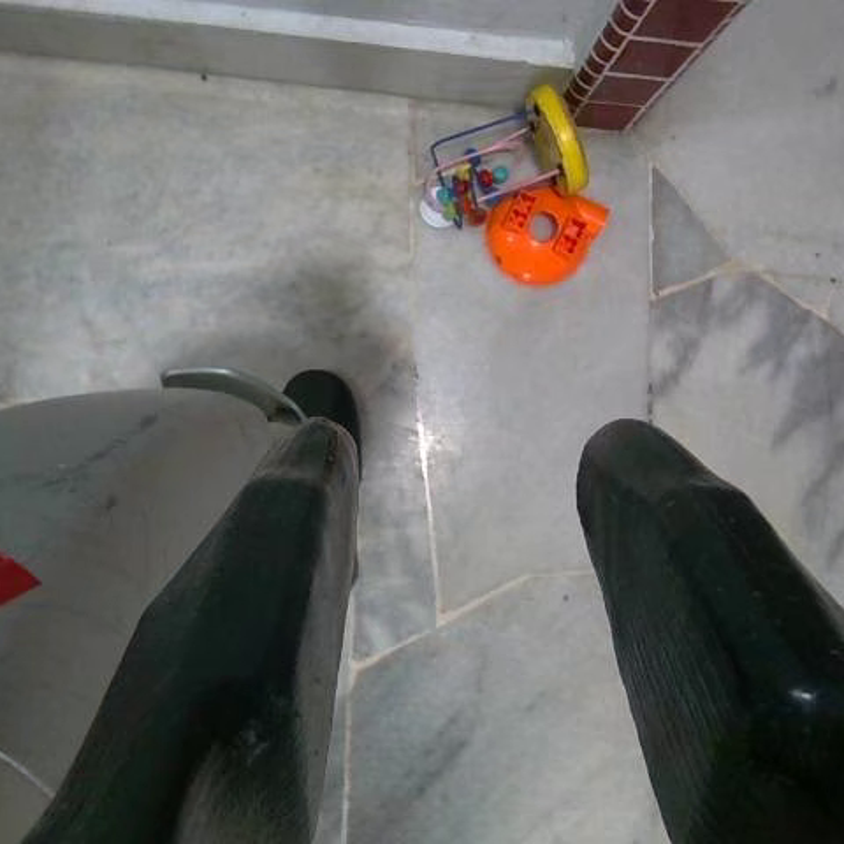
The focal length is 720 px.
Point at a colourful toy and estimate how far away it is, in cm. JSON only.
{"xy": [542, 229], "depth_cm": 58.8}
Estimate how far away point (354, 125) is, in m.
0.602
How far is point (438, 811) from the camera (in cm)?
63.0
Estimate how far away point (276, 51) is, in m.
0.553
